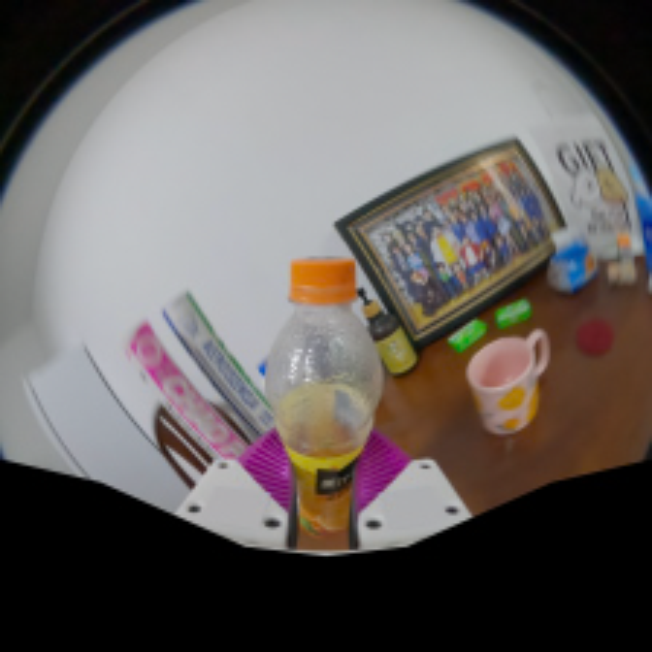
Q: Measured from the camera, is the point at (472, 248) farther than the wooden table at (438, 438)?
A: Yes.
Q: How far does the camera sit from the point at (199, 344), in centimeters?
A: 40.9 centimeters.
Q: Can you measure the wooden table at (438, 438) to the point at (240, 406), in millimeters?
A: 342 millimeters.
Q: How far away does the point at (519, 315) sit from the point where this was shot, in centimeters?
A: 40.5 centimeters.
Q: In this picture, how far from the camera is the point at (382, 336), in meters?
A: 0.499 meters.
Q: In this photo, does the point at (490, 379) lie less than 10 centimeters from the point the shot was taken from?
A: No.
